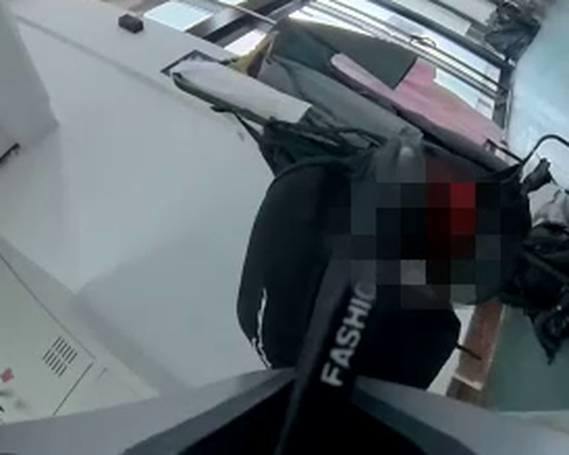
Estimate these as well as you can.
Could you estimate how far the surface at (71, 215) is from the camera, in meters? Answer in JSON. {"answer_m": 1.248}
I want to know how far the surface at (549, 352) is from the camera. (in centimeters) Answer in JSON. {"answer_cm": 81.3}
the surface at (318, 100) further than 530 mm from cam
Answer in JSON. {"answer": true}
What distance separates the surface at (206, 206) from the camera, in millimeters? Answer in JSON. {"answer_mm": 1340}
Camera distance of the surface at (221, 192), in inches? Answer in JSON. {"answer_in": 54.5}
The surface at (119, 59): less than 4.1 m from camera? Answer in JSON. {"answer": true}
